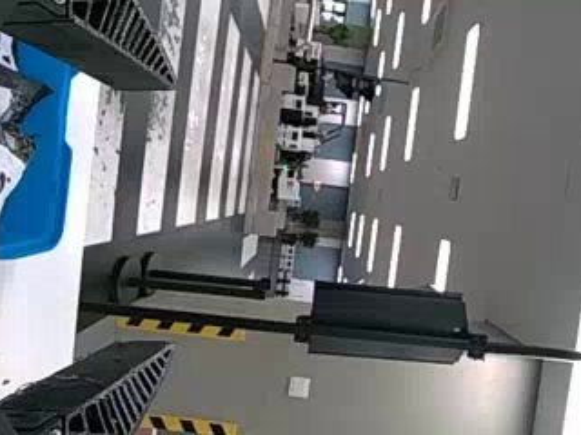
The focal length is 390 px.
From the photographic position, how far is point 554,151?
2.417 m

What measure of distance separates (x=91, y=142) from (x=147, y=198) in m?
2.135

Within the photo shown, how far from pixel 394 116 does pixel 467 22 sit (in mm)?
3352

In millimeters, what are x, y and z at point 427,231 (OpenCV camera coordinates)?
(1737, 172, 4838)

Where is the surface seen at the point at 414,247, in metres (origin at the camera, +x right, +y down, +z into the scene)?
(1.722, 0.414, 5.300)

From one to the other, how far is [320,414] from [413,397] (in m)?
0.578

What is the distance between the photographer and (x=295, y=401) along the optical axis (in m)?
2.397

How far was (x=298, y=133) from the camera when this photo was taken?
8692 mm

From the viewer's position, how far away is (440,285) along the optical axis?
4212 millimetres

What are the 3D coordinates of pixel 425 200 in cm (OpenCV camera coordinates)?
(178.2, -22.8, 502.8)

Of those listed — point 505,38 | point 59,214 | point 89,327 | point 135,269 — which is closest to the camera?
point 59,214

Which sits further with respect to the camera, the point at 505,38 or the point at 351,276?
the point at 351,276

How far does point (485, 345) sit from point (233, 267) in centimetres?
456.4

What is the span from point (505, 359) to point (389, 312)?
3.816 feet

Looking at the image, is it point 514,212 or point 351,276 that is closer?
point 514,212

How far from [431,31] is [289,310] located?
4.961 meters

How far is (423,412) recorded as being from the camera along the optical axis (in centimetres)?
236.1

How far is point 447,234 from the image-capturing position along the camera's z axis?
413.7 cm

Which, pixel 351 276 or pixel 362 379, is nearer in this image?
pixel 362 379

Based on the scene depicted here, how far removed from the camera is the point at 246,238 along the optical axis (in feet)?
21.446

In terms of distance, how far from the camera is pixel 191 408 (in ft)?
7.984

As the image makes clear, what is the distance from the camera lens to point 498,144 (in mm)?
3204

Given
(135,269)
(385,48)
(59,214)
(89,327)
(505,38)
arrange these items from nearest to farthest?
(59,214) < (89,327) < (135,269) < (505,38) < (385,48)
